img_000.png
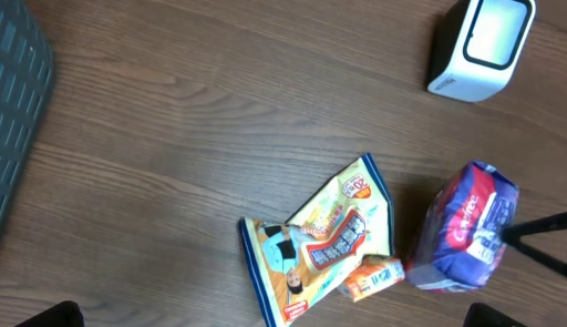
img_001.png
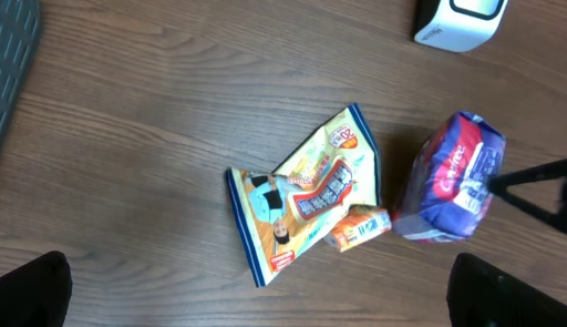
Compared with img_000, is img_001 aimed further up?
no
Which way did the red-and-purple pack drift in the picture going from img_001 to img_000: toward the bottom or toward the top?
toward the bottom
